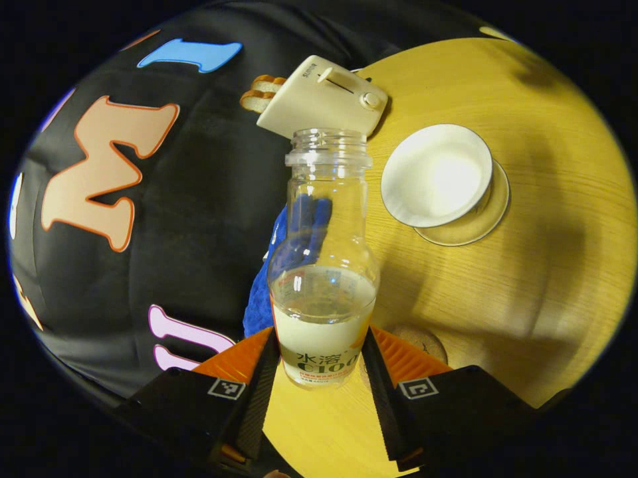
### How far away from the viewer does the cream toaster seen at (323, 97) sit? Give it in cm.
21.9

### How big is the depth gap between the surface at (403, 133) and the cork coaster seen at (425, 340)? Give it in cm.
9.8

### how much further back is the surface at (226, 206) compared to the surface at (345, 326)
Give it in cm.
34.6

